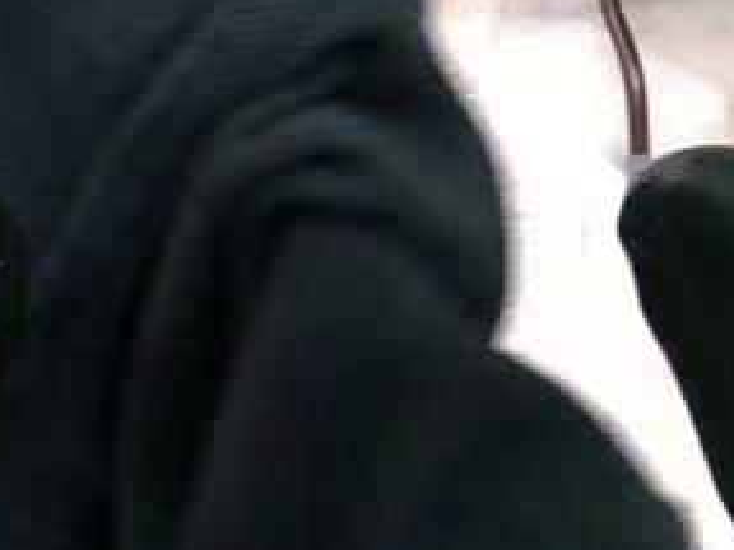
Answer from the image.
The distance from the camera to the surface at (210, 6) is 105 mm.
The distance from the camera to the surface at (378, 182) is 102 mm.
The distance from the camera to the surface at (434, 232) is 105 mm.
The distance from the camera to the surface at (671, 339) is 101 mm.
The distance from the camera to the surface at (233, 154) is 101 mm.
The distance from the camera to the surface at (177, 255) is 106 mm.
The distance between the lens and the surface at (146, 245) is 110 mm.
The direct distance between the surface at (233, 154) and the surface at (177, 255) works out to 13 mm.
